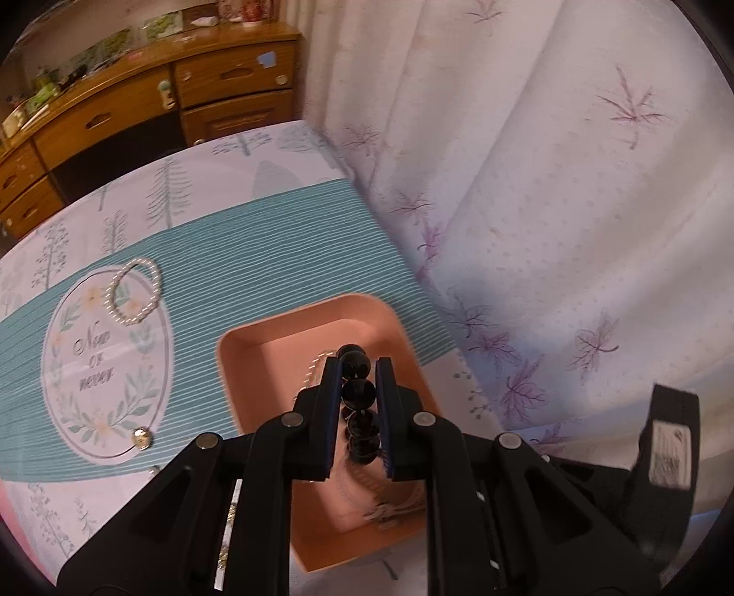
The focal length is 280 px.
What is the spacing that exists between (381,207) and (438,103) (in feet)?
0.750

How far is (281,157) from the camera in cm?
33.0

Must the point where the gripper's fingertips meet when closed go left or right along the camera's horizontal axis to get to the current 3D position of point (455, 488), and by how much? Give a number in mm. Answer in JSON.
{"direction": "right", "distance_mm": 21}

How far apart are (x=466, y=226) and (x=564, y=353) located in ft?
0.673

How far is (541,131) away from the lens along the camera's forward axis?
0.600 ft

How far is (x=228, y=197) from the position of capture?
284 mm

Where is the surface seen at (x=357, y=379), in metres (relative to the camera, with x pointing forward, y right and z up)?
(0.119, -0.001, -0.040)

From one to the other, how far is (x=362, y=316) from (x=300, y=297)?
0.192 ft

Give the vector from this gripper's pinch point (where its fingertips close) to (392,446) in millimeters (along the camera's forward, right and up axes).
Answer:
(-64, 9, -8)

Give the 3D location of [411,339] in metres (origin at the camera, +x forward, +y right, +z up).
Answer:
(0.245, 0.046, -0.045)

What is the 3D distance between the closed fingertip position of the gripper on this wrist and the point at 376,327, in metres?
0.099

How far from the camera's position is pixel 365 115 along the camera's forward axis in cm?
50.1

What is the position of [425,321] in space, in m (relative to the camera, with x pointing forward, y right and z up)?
(0.254, 0.060, -0.031)

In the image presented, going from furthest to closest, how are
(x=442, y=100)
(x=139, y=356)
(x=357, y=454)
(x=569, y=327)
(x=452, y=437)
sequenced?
(x=442, y=100), (x=569, y=327), (x=139, y=356), (x=357, y=454), (x=452, y=437)

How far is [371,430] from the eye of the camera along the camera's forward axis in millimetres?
118

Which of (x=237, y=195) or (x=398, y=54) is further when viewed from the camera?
(x=398, y=54)

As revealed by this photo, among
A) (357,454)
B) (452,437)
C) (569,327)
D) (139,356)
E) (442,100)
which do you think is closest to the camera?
(452,437)

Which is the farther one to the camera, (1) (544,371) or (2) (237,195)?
(1) (544,371)

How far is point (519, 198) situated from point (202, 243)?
12.57 inches

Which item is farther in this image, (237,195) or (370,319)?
(237,195)

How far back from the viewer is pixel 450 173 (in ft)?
1.306

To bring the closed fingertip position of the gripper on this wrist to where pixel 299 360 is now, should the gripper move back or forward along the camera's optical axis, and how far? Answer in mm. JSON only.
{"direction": "forward", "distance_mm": 86}

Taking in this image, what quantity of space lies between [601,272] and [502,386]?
0.877 feet

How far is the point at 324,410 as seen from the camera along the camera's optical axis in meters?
0.080

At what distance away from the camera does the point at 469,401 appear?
0.737 ft

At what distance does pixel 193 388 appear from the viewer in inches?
7.48

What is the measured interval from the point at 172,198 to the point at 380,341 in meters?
0.289
